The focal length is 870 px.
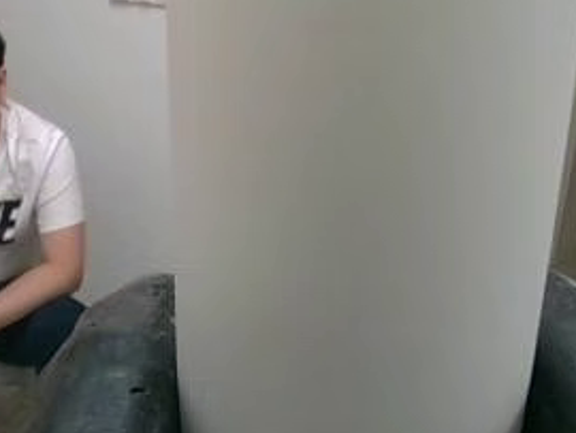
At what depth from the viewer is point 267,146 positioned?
6.1cm

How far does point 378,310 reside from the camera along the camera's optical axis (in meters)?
0.062

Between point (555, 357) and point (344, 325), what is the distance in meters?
0.017

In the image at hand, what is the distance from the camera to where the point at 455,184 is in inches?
2.41

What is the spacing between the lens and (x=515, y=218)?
0.208ft

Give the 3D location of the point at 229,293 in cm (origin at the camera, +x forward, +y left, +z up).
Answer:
(6.4, 0.4, -0.6)

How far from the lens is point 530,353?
6.8 centimetres

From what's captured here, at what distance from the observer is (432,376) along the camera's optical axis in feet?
0.212

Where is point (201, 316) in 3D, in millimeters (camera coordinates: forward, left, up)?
(67, 7, -8)

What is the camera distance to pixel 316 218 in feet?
0.198

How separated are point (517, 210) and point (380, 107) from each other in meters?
0.013

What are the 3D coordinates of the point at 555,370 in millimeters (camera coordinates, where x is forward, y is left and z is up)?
(67, -20, -12)

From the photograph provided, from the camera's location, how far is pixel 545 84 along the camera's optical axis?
62 mm

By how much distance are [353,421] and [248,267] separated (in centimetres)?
1.4

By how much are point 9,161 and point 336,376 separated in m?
1.581

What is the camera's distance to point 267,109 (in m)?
0.060
